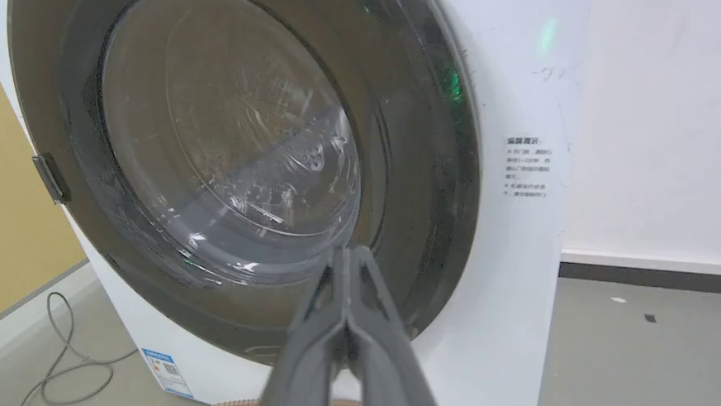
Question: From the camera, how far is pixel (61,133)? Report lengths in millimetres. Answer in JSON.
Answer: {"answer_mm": 429}

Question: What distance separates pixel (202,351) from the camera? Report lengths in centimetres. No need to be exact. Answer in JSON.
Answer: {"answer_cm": 58}

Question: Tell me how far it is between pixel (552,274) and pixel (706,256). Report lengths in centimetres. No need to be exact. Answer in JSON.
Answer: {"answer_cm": 66}

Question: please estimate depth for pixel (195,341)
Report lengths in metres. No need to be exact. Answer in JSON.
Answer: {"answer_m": 0.57}

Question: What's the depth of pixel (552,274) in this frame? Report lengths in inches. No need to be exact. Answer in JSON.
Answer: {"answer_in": 13}

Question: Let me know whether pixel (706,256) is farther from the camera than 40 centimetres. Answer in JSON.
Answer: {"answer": true}

